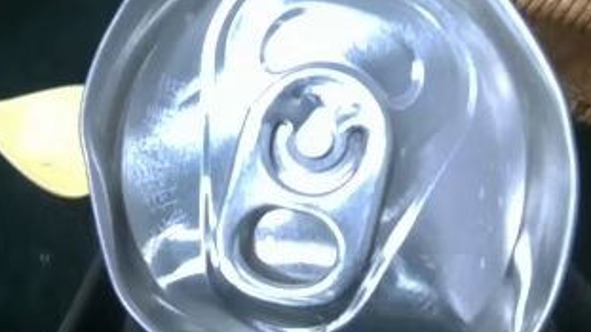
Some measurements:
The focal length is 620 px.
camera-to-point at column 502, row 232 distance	0.09 meters
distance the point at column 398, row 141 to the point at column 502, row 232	0.02 meters
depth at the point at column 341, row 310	0.09 meters
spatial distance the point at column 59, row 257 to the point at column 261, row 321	0.16 meters
